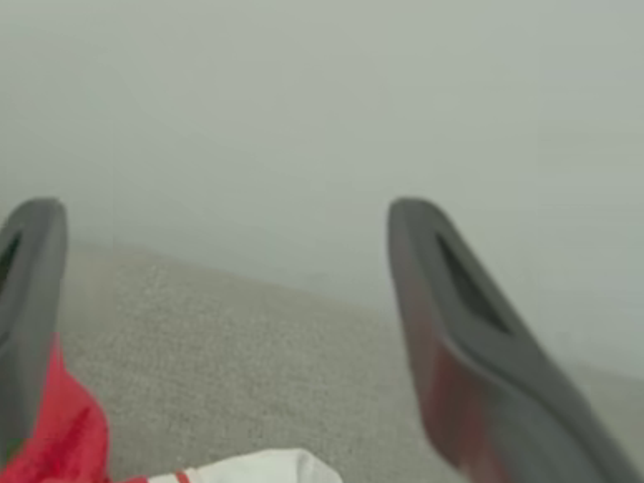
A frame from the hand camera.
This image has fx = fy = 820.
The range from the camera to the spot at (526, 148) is 578 mm.
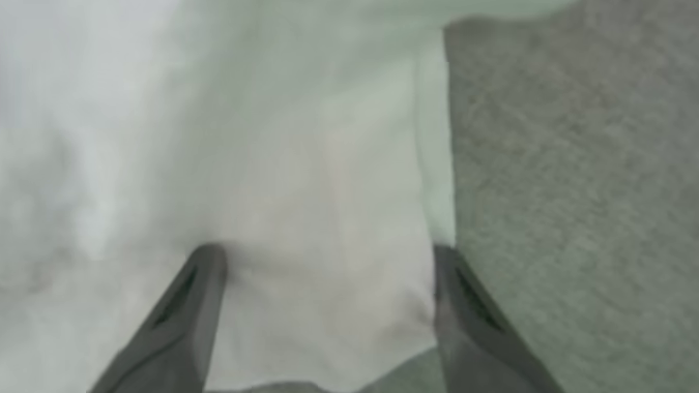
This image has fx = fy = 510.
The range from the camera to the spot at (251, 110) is 93 mm.
